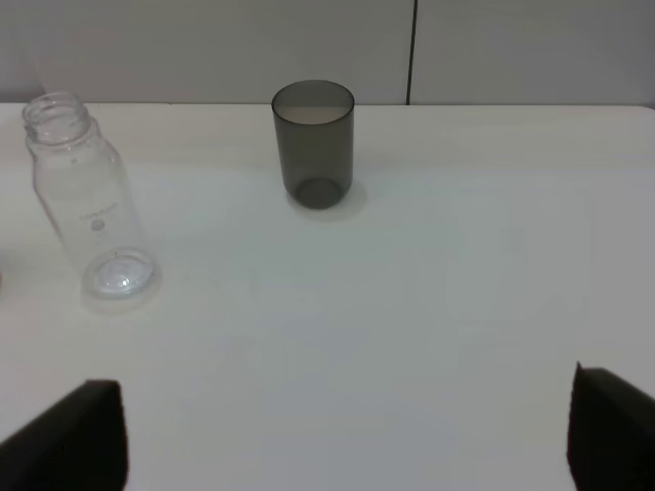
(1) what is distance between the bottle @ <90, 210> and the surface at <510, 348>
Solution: 30.8 cm
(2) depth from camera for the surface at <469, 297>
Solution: 46.4 cm
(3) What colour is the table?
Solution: White
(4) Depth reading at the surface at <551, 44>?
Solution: 58.9 cm
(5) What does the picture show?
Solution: A clear, open bottle and a dark translucent cup stand on a white table, with the dark tips of a gripper at the lower corners.
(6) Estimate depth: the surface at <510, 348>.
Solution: 42.9 cm
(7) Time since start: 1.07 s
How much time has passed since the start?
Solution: 1.07 seconds have passed since the start.
